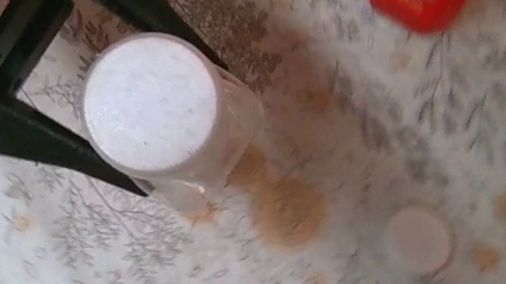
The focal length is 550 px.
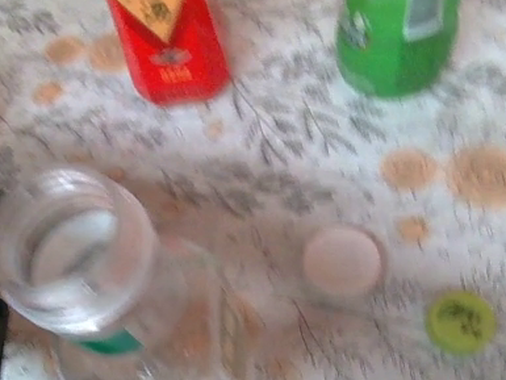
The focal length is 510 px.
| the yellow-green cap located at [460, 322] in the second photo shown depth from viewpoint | 24 cm |
